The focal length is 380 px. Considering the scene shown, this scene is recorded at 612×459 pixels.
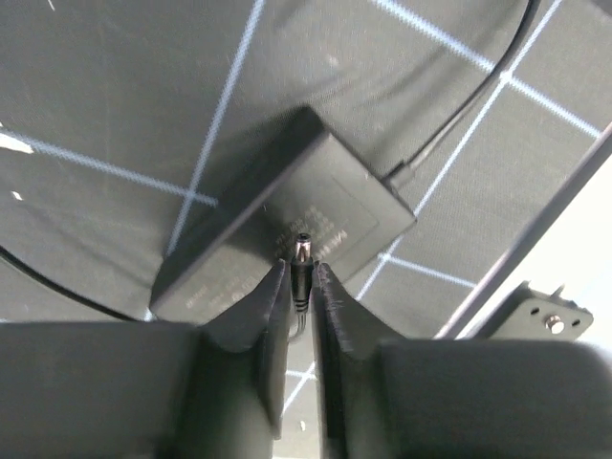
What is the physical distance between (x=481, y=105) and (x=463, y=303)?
127mm

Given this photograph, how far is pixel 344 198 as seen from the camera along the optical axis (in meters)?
0.145

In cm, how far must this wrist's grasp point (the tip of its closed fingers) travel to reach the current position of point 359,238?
2.9

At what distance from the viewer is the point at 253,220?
0.146 metres

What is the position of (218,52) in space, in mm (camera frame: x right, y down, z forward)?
(-35, -69, 145)

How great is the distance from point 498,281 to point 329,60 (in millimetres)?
172

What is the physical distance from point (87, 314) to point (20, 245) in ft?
0.160

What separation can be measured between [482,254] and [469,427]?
0.213 m

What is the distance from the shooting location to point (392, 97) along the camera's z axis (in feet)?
0.541

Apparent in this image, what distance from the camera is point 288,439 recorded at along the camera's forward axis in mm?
289

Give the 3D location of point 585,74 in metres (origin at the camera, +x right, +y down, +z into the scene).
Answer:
(0.130, -0.072, 0.173)

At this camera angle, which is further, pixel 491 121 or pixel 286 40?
pixel 491 121

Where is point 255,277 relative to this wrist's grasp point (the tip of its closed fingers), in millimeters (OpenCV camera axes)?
(-19, 3, 10)

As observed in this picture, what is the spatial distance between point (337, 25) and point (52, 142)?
0.411 feet

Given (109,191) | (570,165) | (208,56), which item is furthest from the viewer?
(570,165)

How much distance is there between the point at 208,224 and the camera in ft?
0.545

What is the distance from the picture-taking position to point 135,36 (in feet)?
0.454

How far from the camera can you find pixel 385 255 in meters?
0.210

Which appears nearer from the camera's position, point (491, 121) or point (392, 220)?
point (392, 220)

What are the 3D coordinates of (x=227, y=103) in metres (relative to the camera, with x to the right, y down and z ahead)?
(-0.034, -0.052, 0.156)

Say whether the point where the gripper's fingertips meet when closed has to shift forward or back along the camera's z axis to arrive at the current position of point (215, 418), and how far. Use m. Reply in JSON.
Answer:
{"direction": "back", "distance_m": 0.101}

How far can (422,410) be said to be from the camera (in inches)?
1.19

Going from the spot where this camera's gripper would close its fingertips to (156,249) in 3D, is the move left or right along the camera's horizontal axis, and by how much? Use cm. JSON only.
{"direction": "left", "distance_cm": 7.2}

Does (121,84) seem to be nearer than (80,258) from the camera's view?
Yes

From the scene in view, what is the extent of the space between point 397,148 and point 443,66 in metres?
0.040

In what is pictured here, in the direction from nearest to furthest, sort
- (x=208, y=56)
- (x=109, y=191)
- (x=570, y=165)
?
(x=208, y=56) < (x=109, y=191) < (x=570, y=165)

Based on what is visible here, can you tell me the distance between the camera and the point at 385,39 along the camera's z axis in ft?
0.500
